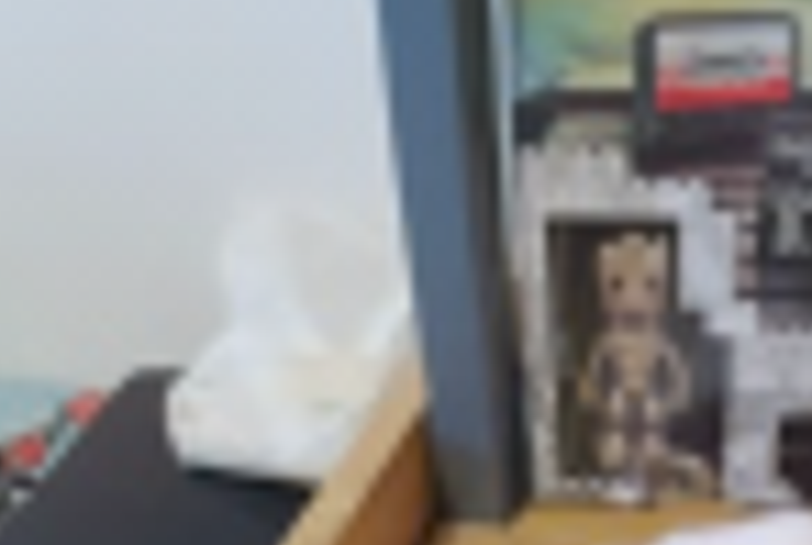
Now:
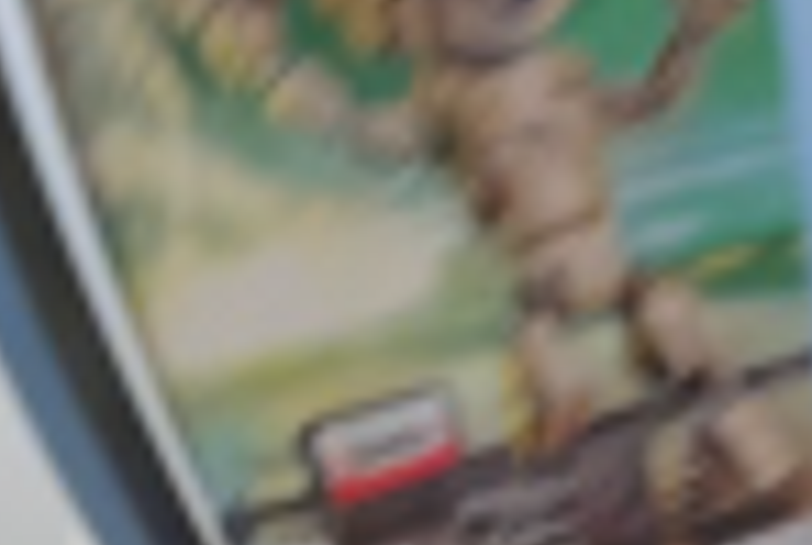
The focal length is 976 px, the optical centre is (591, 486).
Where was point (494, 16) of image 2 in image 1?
out of view
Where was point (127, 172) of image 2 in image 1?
out of view
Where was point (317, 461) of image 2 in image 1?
[651, 58]
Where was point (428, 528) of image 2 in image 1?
[730, 162]
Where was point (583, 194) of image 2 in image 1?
out of view
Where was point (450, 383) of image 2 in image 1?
[799, 20]
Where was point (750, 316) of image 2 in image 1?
out of view
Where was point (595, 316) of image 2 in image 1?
out of view
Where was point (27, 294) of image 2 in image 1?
out of view
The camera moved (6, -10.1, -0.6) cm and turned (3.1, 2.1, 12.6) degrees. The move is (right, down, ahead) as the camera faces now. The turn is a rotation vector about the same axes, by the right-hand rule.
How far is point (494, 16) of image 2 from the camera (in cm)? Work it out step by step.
Match in image 1: out of view, so can't triangulate
Estimated depth ≈ 22.2 cm
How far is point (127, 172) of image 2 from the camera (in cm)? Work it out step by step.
Match in image 1: out of view, so can't triangulate
Estimated depth ≈ 22.5 cm
